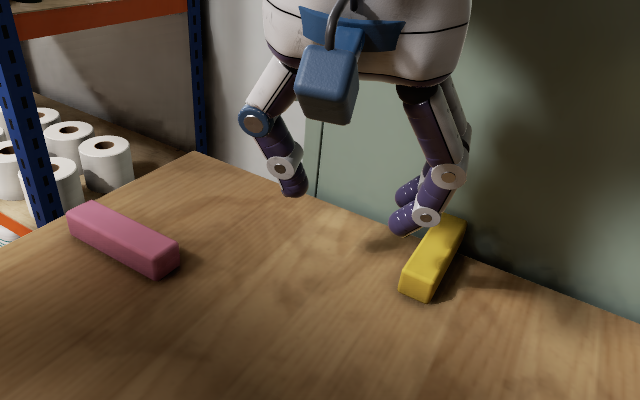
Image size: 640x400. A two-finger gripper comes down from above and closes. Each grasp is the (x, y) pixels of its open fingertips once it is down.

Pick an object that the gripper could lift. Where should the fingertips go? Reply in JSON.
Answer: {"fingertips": [[98, 282], [145, 217]]}

